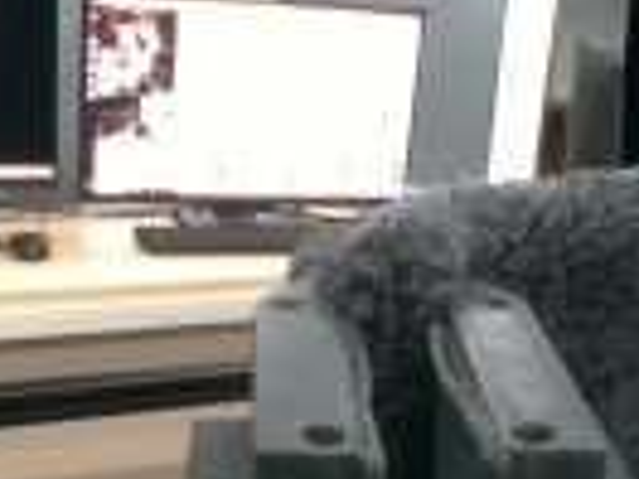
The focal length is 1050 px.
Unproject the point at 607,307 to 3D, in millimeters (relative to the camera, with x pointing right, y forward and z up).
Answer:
(35, 129, -8)

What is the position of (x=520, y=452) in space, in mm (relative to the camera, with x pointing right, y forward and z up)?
(14, 75, -15)

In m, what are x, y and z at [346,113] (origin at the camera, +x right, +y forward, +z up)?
(0.045, 1.909, 0.223)

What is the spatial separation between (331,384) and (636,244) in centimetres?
5.7

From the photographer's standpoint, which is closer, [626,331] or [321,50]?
[626,331]

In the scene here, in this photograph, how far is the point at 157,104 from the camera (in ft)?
5.84

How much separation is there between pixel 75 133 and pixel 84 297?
1.513 feet

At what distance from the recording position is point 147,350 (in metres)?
1.44

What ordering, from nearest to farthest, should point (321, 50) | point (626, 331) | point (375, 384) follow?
1. point (375, 384)
2. point (626, 331)
3. point (321, 50)

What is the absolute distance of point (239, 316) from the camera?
1487mm

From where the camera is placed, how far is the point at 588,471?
0.07 meters

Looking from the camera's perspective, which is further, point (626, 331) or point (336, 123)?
point (336, 123)

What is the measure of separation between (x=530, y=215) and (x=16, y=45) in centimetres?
168.9

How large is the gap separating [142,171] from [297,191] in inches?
11.28

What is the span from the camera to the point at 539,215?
11.9cm

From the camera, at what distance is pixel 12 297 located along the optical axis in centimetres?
135.7

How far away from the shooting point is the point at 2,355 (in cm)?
133.3

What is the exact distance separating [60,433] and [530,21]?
4075 millimetres

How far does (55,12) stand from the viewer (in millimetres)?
1719

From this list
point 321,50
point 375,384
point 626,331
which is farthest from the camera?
point 321,50

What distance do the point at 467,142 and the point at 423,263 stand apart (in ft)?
16.18

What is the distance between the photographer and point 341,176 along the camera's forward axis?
76.17 inches
